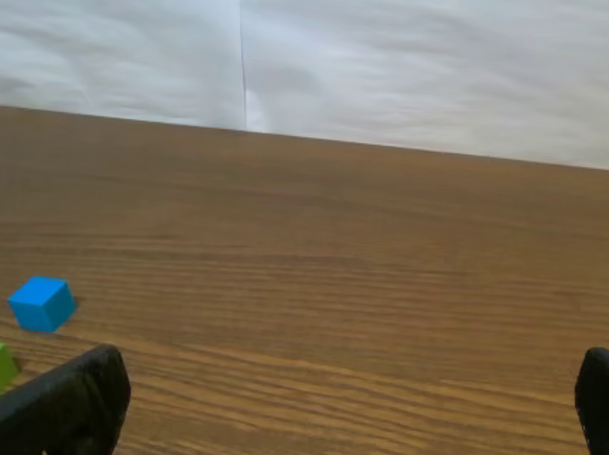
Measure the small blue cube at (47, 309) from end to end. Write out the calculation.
Real span ≈ 3.7 cm
Edge pixels: (25, 284), (60, 324)
Apparent span = √((60 − 25)² + (324 − 284)²) = 53 px
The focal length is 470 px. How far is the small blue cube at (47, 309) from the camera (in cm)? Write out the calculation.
Depth = focal length × real span ÷ apparent span = 470 × 3.7 ÷ 53 = 32.8 cm
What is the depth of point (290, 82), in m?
0.607
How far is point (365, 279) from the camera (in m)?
0.391
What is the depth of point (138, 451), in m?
0.253
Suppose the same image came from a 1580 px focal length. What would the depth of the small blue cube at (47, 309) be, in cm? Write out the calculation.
Depth = focal length × real span ÷ apparent span = 1580 × 3.7 ÷ 53 = 110.3 cm
